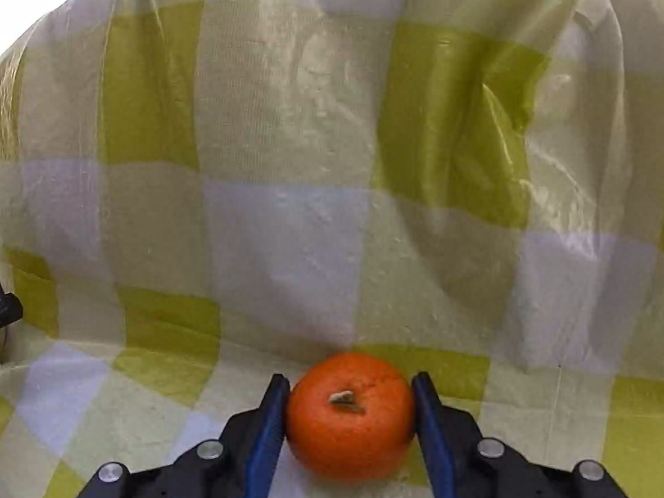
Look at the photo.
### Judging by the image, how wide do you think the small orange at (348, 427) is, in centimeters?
about 3.8 cm

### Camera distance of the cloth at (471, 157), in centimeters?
about 8.2 cm

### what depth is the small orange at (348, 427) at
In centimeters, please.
about 9.4 cm

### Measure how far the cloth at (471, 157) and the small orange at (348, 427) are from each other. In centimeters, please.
about 8.1 cm

